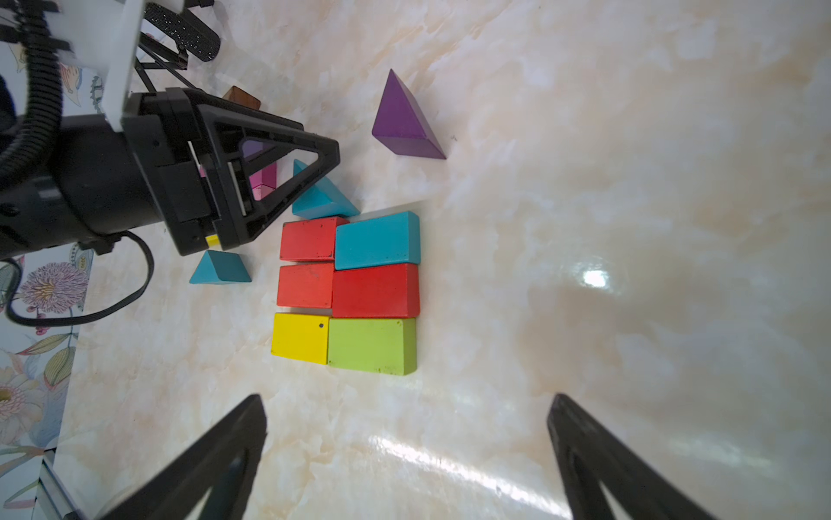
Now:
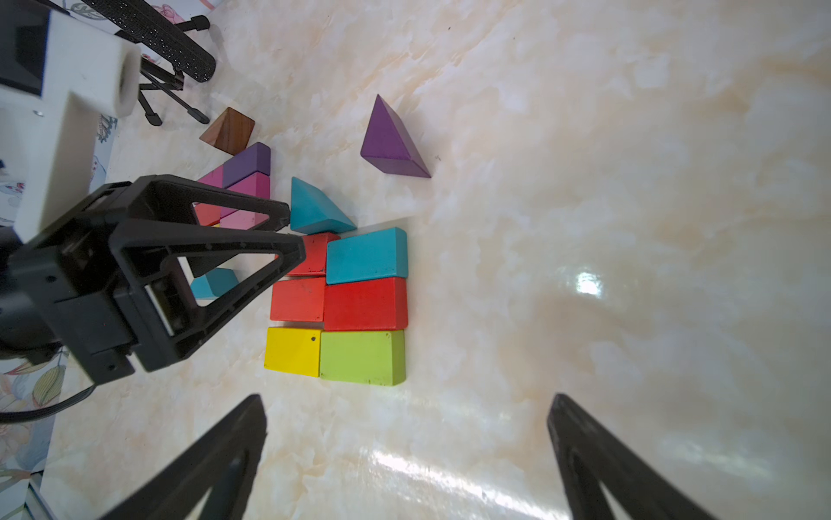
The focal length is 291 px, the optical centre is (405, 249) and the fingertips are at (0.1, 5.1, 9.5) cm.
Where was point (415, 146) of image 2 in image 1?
[430, 126]
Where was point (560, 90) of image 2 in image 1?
[590, 63]
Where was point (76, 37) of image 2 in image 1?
out of view
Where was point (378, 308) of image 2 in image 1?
[389, 295]
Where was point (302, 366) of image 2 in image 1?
[309, 353]
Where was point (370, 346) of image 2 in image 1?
[380, 333]
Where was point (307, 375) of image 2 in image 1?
[315, 362]
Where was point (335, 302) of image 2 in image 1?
[344, 288]
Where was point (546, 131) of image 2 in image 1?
[573, 109]
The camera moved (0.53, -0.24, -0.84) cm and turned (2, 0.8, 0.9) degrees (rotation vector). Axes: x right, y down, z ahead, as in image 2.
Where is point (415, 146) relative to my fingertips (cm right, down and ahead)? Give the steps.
Match in image 1: (430, 126)
Lens distortion: small
With the camera's turn undone = (430, 126) rotated by (-2, -0.8, -0.9) degrees = (424, 138)
Shift in x = 424 - 415 = 9 px, too small to triangulate
Depth ≈ 20.4 cm
Right of the camera ≈ 0.7 cm
Down from the camera ≈ -6.7 cm
From the fingertips = (right, down, depth) - fingertips = (0.7, -6.7, 20.4) - (0.1, 5.1, 9.5) = (0.6, -11.8, 10.9) cm
Would the fingertips close on that exact spot? no
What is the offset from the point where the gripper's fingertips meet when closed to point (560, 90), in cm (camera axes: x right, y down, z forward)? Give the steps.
Match in image 1: (590, 63)
Lens distortion: small
With the camera's turn undone = (590, 63) rotated by (-2, -0.8, -0.9) degrees = (578, 76)
Shift in x = 578 - 560 = 18 px
Pixels from centre = 578 - 405 = 173 px
Depth = (focal length · move right - pixels from centre · move ahead) / shift = (291 · 0.53 - 173 · (-0.84)) / 18 = (154.23 - (-145.32)) / 18 = 299.55 / 18 = 16.6 cm
Right of the camera ≈ 8.8 cm
Down from the camera ≈ -8.5 cm
From the fingertips = (right, down, depth) - fingertips = (8.8, -8.5, 16.6) - (0.1, 5.1, 9.5) = (8.7, -13.6, 7.1) cm
Would the fingertips close on that exact spot? no
